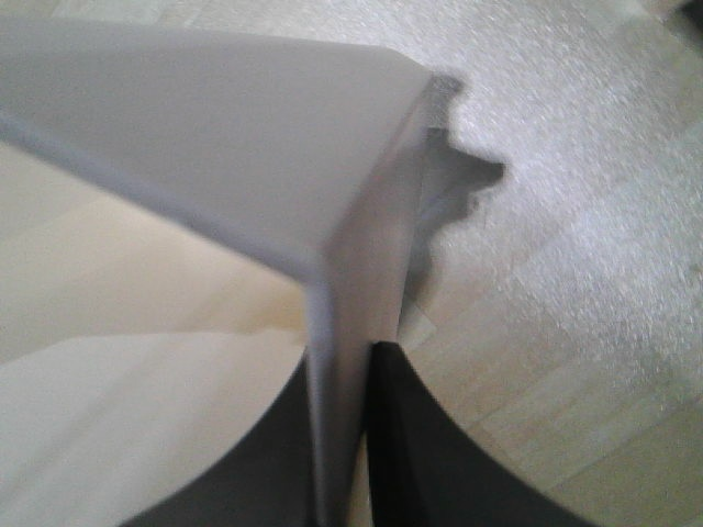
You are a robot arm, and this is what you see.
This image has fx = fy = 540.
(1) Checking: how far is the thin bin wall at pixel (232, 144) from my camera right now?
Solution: 8.5 cm
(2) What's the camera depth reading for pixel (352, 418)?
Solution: 10.6 cm
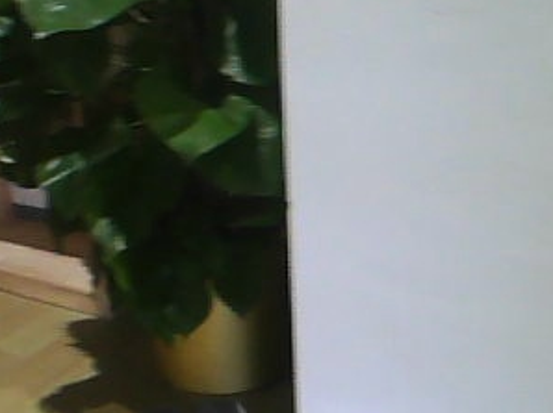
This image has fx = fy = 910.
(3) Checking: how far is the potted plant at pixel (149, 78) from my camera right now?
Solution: 143.8 cm
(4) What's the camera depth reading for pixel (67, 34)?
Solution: 153.1 cm
